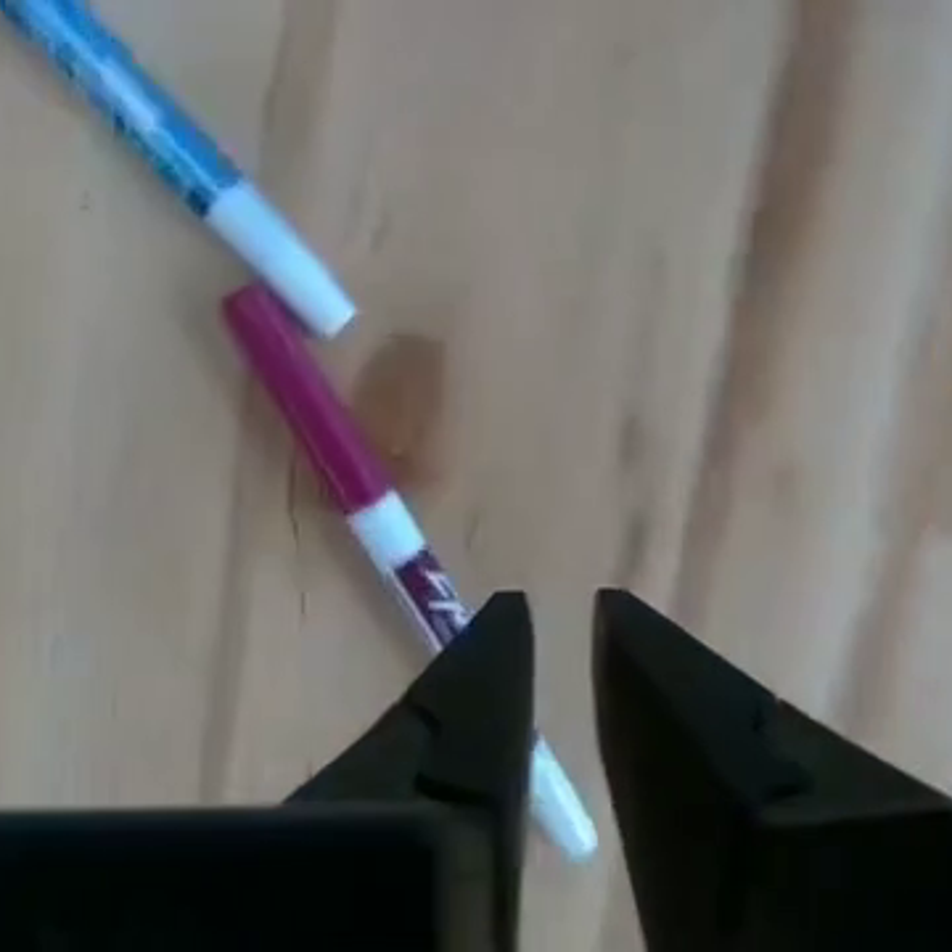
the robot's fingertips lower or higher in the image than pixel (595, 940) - Higher.
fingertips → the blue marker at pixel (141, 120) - 11.5 cm.
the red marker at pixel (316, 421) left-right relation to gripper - Left.
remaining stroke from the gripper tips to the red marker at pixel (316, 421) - 6.0 cm.
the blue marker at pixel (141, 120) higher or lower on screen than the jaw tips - Higher.
